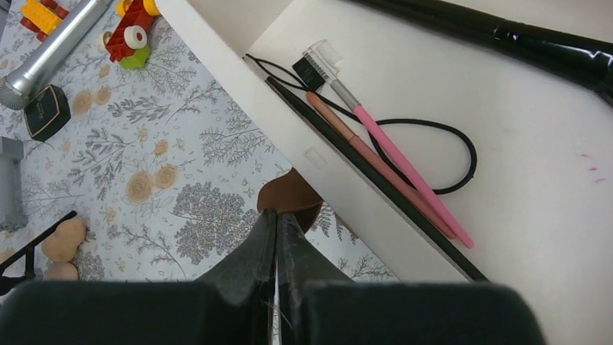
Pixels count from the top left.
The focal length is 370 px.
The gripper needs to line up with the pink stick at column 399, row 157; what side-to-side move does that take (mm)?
About 60 millimetres to the right, I think.
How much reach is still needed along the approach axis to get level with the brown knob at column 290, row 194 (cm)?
Still 0.8 centimetres.
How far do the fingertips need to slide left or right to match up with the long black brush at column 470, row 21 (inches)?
For the long black brush at column 470, row 21: 3.6 inches to the right.
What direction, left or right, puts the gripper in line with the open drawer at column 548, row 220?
For the open drawer at column 548, row 220, it's right.
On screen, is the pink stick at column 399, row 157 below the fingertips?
No.
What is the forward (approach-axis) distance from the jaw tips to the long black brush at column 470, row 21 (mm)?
The long black brush at column 470, row 21 is 85 millimetres ahead.
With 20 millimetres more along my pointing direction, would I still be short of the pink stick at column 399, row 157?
Yes
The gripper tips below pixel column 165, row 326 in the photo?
No.
